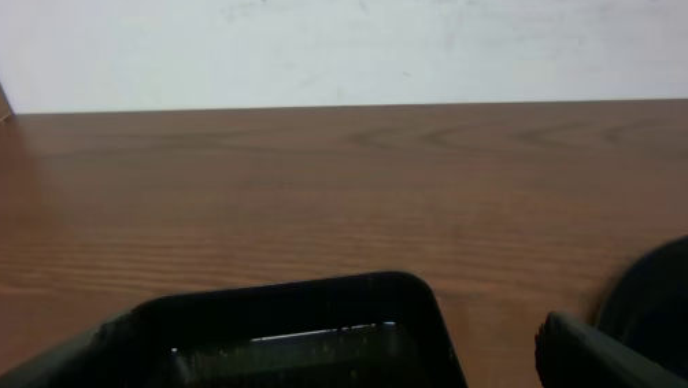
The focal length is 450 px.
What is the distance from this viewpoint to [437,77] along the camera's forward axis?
1.942 feet

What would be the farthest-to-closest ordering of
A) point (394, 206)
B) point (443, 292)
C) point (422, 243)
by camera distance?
point (394, 206), point (422, 243), point (443, 292)

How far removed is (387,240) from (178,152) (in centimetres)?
29.5

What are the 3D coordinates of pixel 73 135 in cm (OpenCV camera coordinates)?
(-36.5, -7.9, 59.0)

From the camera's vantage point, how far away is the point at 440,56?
0.576 metres

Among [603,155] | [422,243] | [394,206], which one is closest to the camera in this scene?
[422,243]

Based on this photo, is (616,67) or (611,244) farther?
(616,67)

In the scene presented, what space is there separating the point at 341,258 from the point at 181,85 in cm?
40.0

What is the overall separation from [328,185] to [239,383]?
0.738 feet

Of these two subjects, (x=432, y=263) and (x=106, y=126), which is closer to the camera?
(x=432, y=263)

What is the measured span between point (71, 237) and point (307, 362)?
10.46 inches

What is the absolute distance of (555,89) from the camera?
592 mm

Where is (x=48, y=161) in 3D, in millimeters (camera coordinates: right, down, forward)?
(-357, -40, 530)

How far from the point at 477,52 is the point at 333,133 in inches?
8.51

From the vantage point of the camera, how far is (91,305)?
334mm

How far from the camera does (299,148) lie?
523 millimetres

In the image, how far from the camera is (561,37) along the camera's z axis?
554 mm

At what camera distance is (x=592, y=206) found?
15.91 inches

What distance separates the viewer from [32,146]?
22.37 inches

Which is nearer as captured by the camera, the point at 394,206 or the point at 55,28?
the point at 394,206

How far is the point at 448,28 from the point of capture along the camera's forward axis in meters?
0.556

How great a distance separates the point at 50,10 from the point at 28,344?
47.0cm

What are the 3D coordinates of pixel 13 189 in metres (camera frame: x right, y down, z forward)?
(-0.362, -0.004, 0.479)
